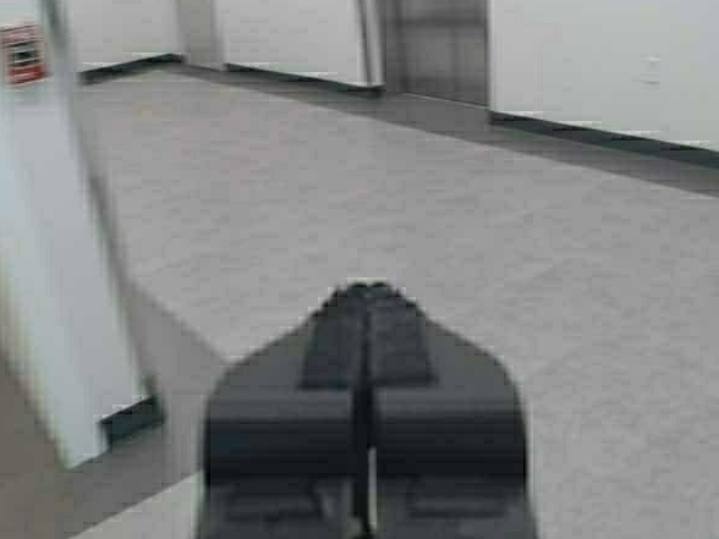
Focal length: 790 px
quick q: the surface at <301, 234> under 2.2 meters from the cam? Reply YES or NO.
NO

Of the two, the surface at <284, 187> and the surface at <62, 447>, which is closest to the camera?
surface at <62, 447>

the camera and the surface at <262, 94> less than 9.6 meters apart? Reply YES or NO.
YES

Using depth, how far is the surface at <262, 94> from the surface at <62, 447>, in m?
3.83

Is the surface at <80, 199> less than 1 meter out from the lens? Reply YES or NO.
NO

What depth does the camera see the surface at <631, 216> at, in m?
2.82

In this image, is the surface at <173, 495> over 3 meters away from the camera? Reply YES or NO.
NO

